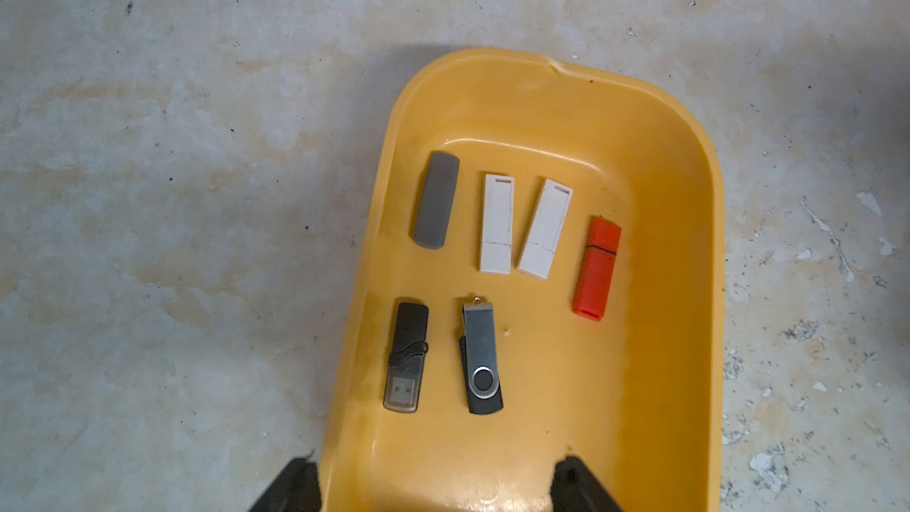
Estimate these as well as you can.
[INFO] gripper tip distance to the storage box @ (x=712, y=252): 16.7 cm
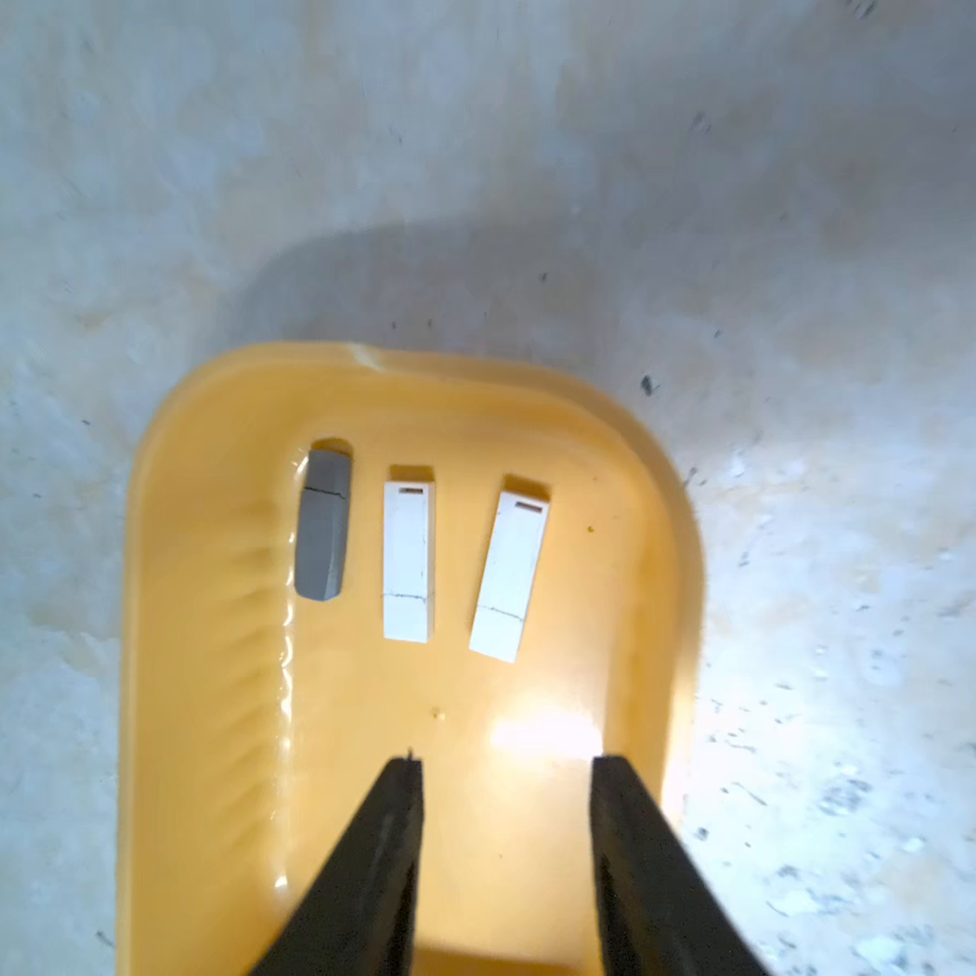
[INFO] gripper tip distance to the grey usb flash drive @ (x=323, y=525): 12.1 cm
